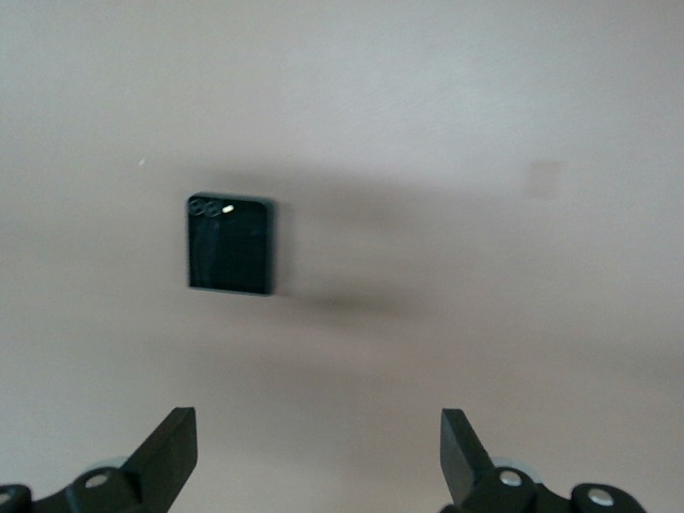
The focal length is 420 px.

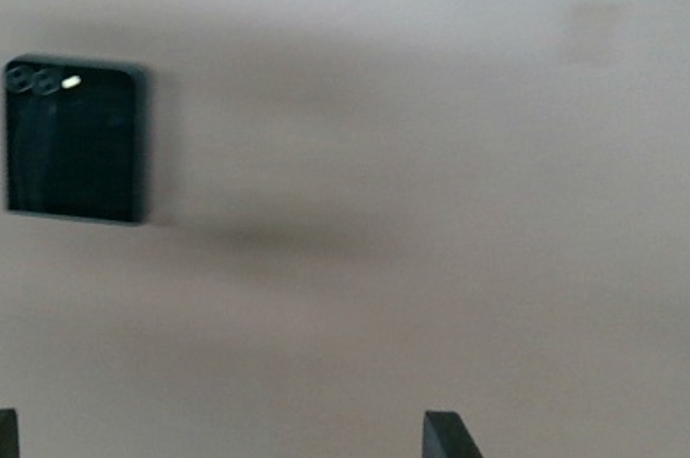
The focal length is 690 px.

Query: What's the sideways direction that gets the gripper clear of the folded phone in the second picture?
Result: right
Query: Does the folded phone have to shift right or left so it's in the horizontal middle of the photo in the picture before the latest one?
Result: right
